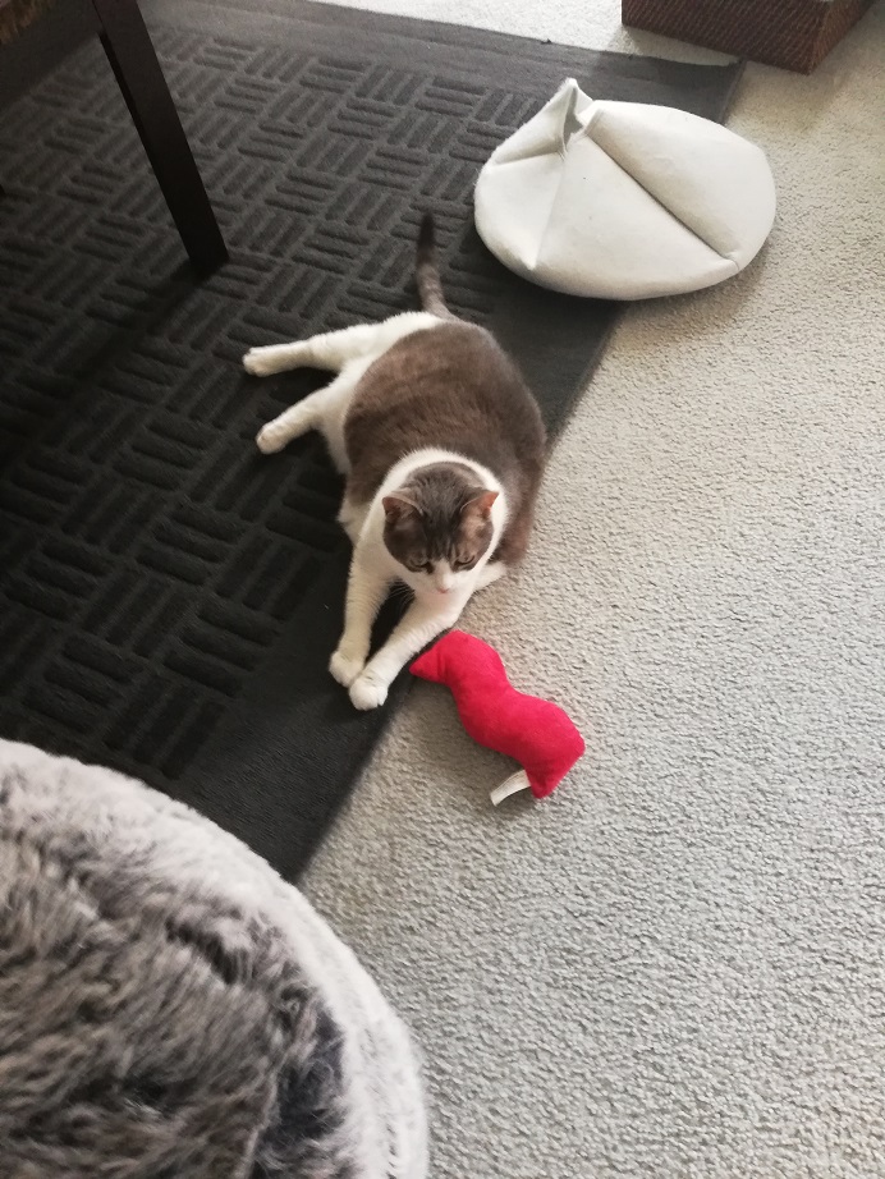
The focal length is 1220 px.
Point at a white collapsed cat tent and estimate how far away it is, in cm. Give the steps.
Location: (623, 198)
Edge pixels: (477, 193), (774, 206)
Apparent size = √((774 − 477)² + (206 − 193)²) = 297 px
Actual size ≈ 35.1 cm
Distance = focal length × actual size / apparent size = 1220 × 35.1 / 297 = 144.2 cm
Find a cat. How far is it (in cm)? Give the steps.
Location: (416, 468)
Edge pixels: (385, 698), (423, 219)
Apparent size = √((423 − 385)² + (698 − 219)²) = 481 px
Actual size ≈ 48.5 cm
Distance = focal length × actual size / apparent size = 1220 × 48.5 / 481 = 123.0 cm
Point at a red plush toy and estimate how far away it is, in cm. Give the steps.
Location: (503, 714)
Edge pixels: (436, 643), (563, 776)
Apparent size = √((563 − 436)² + (776 − 643)²) = 184 px
Actual size ≈ 17.4 cm
Distance = focal length × actual size / apparent size = 1220 × 17.4 / 184 = 115.4 cm
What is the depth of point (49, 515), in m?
1.33
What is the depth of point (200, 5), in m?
1.90
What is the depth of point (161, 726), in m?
1.19
